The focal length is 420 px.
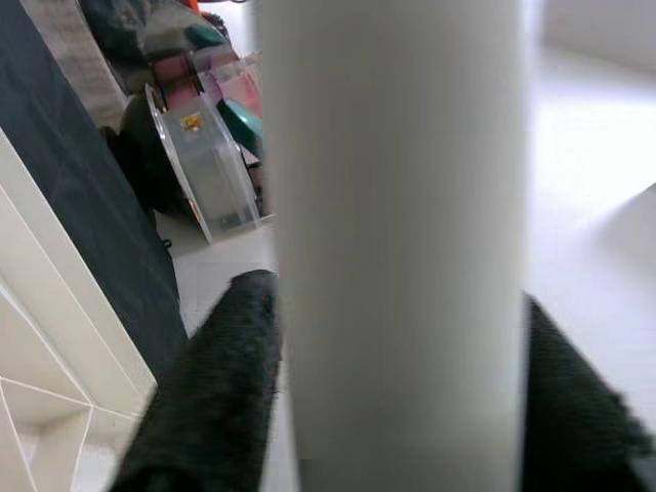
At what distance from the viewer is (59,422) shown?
0.855ft

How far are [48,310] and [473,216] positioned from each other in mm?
329

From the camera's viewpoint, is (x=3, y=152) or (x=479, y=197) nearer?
(x=479, y=197)

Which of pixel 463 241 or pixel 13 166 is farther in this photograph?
pixel 13 166

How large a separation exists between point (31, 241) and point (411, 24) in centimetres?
31.5

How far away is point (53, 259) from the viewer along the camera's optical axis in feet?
0.971

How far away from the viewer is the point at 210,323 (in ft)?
0.254

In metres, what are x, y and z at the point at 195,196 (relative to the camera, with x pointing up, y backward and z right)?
(0.118, -0.989, -0.327)

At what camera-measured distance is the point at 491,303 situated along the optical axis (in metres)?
0.065

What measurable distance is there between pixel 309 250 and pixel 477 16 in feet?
0.128

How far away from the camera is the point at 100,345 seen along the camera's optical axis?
0.334m

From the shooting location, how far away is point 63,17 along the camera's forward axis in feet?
3.235

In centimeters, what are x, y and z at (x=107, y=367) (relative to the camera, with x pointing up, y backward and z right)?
(-9.9, -33.9, -18.5)

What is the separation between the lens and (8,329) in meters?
0.227

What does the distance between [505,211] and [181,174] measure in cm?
96.8

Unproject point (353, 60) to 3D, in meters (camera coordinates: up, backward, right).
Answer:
(0.024, -0.055, 0.003)

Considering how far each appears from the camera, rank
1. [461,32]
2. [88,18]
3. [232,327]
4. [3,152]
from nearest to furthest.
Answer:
[461,32] → [232,327] → [3,152] → [88,18]

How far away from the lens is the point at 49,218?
0.294m

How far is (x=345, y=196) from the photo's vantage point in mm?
60

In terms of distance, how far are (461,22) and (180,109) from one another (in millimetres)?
1119

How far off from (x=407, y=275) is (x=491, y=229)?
14 millimetres

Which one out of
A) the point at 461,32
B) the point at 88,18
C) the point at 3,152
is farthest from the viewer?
the point at 88,18

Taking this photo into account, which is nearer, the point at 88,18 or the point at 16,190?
the point at 16,190
